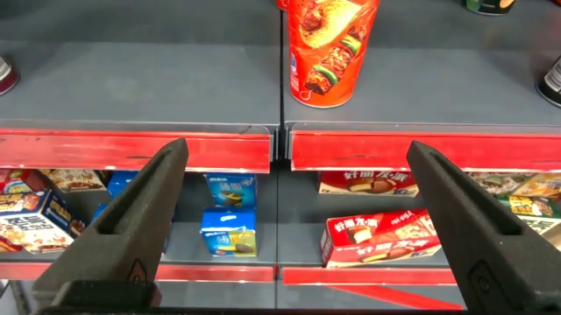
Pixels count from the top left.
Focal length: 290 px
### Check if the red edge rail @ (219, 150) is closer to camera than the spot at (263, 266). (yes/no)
Yes

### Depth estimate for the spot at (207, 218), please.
49.6 cm

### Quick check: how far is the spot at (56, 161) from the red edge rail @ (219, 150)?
16.3 cm

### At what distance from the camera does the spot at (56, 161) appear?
27.7 cm

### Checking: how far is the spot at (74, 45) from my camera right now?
34.3 cm

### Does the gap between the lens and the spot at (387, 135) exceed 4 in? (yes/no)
Yes

